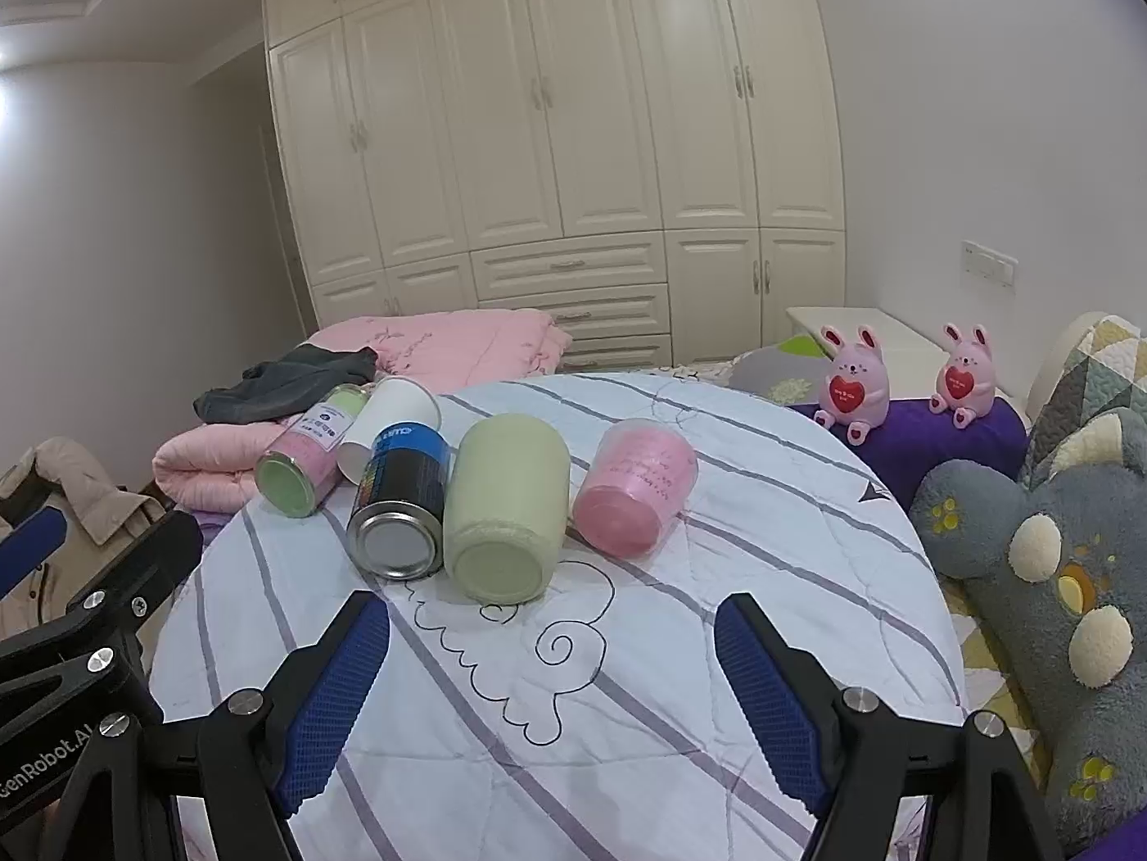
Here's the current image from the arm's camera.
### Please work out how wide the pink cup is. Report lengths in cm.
5.8

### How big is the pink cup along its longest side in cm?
8.7

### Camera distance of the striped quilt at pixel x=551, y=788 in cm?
18.0

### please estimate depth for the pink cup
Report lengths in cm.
28.6

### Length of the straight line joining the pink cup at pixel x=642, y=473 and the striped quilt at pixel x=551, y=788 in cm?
17.5

